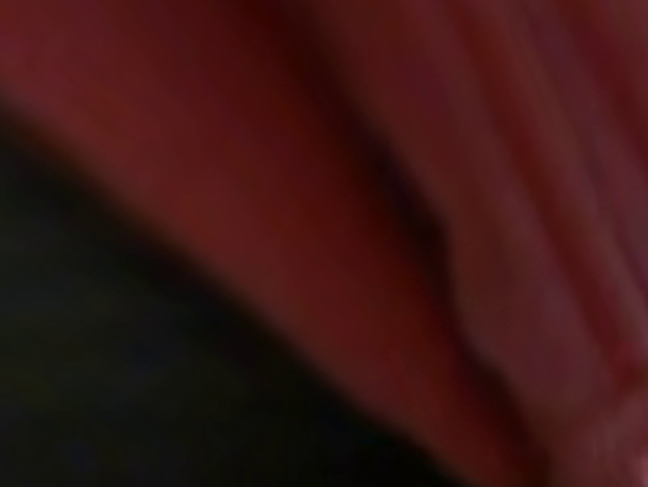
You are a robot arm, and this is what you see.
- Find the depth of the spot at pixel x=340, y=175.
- 8.7 centimeters
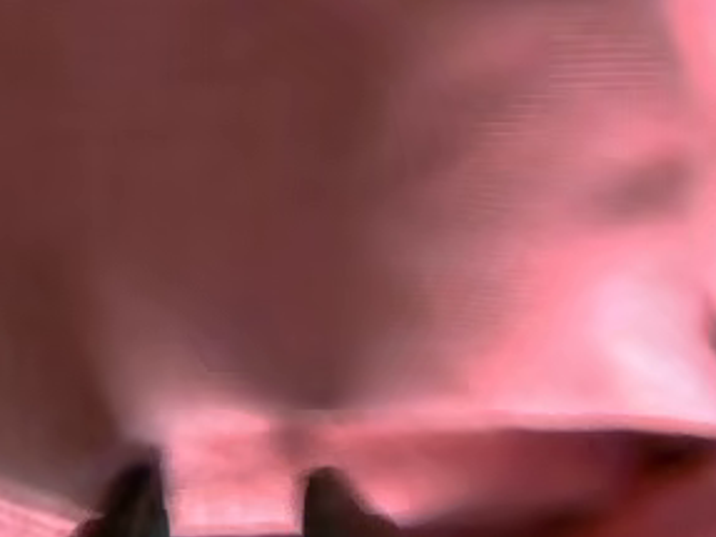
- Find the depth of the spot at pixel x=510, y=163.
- 10.8 centimeters
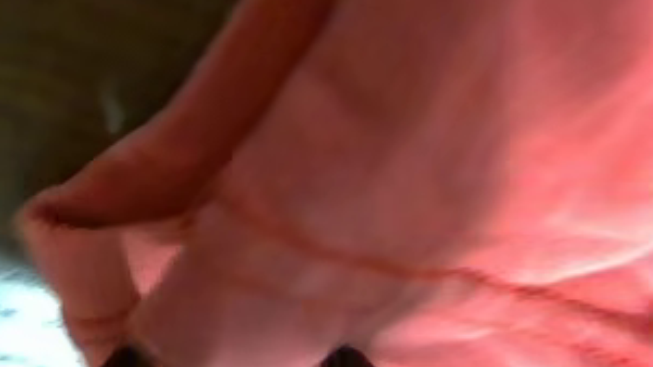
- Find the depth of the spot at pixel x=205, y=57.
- 8.5 centimeters
